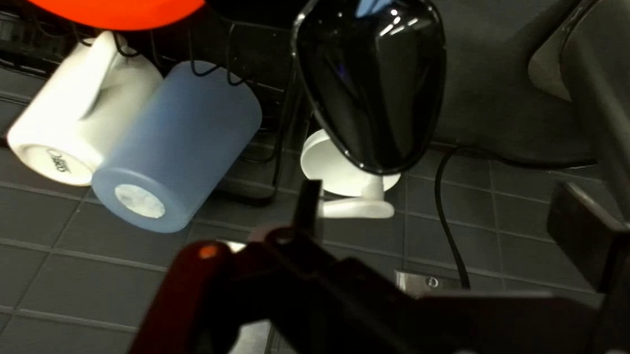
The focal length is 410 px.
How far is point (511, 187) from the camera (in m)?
0.46
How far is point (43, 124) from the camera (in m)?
0.29
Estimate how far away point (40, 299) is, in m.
0.31
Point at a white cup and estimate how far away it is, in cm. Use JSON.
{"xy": [78, 117], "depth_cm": 29.1}
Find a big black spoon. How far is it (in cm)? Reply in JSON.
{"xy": [374, 95], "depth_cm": 14.2}
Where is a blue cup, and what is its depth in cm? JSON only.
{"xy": [177, 145], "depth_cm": 29.8}
